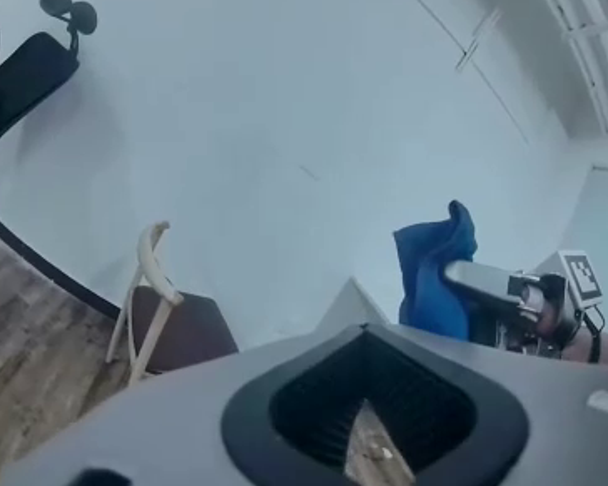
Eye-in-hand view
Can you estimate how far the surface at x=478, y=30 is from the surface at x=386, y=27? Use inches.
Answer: I'd say 27.5 in.
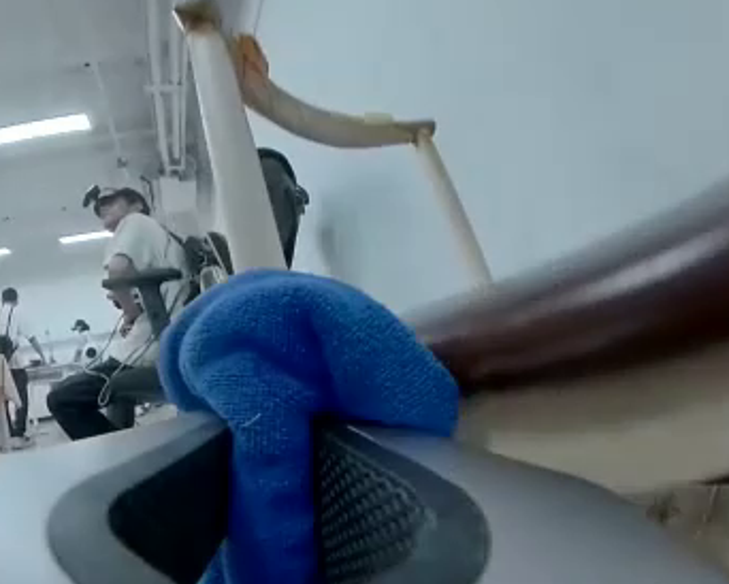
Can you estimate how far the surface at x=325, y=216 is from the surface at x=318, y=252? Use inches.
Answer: I'd say 7.3 in.
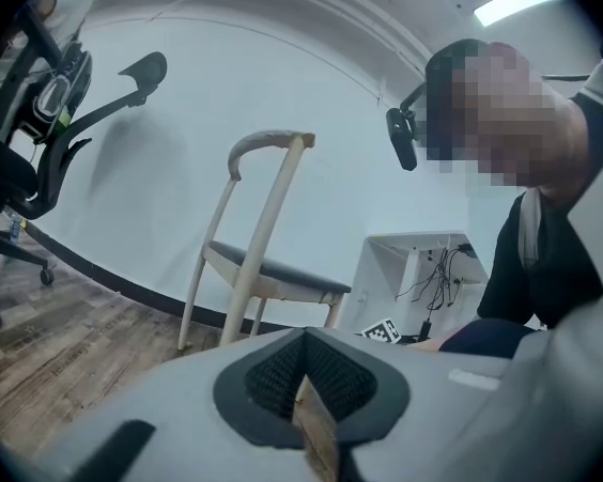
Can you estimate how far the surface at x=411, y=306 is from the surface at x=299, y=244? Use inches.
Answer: I'd say 27.2 in.
